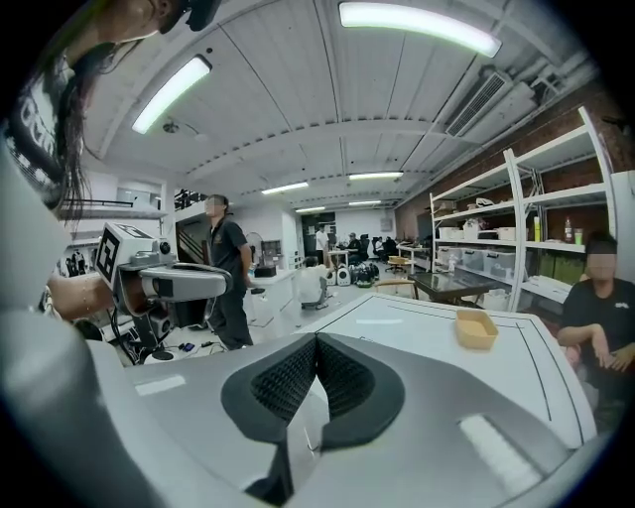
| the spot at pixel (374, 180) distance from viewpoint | 4.2 metres |
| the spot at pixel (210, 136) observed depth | 1.7 metres |
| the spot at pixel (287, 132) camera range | 2.0 metres |
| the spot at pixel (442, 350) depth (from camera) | 0.3 metres |
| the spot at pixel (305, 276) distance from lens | 2.3 metres |
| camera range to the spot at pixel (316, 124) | 1.9 metres |
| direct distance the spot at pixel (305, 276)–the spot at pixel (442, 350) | 2.1 metres |
